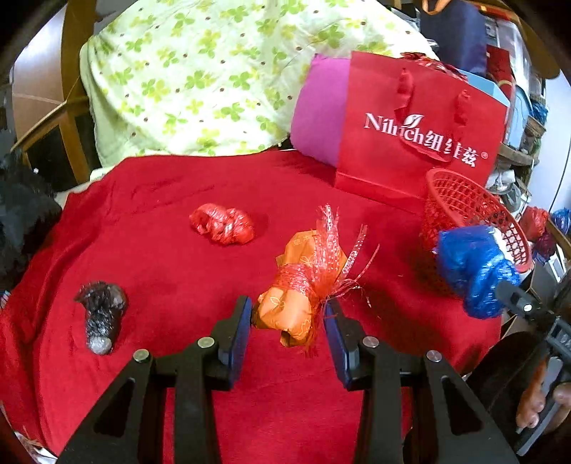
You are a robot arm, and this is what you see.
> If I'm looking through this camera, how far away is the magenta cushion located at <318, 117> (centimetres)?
The camera is 54.8 cm from the magenta cushion located at <318, 117>.
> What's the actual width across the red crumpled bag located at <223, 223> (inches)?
That'd be about 2.5 in.
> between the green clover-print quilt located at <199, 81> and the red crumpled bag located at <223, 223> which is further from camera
It would be the green clover-print quilt.
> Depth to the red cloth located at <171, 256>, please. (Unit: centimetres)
Maybe 35.9 cm.
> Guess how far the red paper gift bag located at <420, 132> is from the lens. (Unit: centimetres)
That's 33.6 cm.
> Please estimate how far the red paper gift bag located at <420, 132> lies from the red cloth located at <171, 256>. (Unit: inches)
21.1 in or so.
